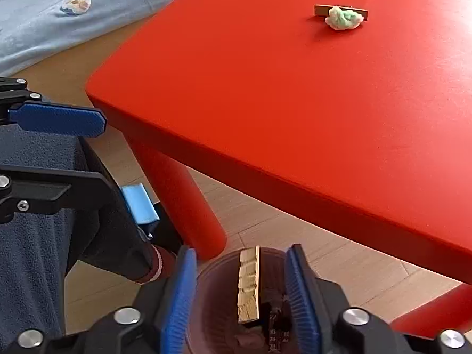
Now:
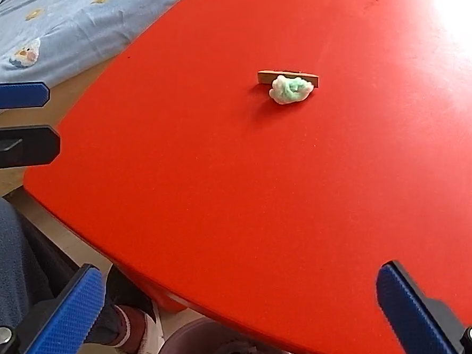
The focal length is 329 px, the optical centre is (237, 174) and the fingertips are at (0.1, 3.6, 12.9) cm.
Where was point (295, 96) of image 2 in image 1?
[348, 24]
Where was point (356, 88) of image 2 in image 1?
[399, 25]
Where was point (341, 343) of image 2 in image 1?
[402, 212]
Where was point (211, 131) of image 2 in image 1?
[273, 47]
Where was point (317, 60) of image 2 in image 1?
[365, 2]
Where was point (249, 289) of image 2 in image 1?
[316, 163]
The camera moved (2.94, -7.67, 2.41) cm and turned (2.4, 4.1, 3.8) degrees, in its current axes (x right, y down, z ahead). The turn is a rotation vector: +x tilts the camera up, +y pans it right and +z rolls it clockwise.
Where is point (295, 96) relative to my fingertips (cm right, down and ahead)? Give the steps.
Match in image 1: (348, 24)
Lens distortion: too large to triangulate
Depth by eye ≈ 28.6 cm
Right of the camera ≈ 5.1 cm
Down from the camera ≈ -7.0 cm
From the fingertips = (right, down, depth) - fingertips = (5.1, -7.0, 28.6) - (0.1, 3.6, 12.9) = (5.0, -10.6, 15.7) cm
Between the fingers? no
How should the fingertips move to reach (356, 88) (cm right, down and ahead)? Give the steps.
Match in image 1: (399, 25)
Lens distortion: too large to triangulate
Depth by eye ≈ 29.3 cm
Right of the camera ≈ 11.3 cm
Down from the camera ≈ -8.2 cm
From the fingertips = (right, down, depth) - fingertips = (11.3, -8.2, 29.3) - (0.1, 3.6, 12.9) = (11.2, -11.8, 16.4) cm
Between the fingers? no
